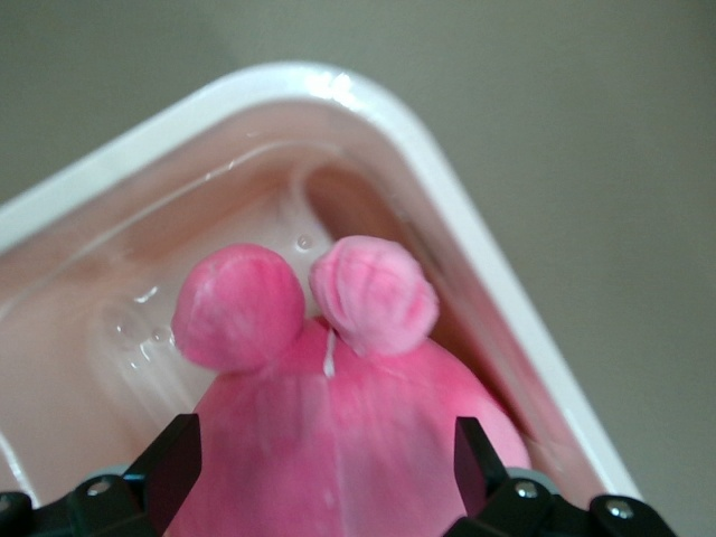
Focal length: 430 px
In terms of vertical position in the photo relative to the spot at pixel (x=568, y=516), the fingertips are further up.
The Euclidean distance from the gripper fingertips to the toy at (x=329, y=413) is 0.7 inches.
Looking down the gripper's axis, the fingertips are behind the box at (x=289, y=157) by 3.6 inches.
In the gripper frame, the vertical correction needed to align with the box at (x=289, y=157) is 4.4 inches up.
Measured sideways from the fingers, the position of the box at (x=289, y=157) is 1.1 inches to the left.
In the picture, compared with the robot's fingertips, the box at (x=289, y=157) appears higher.
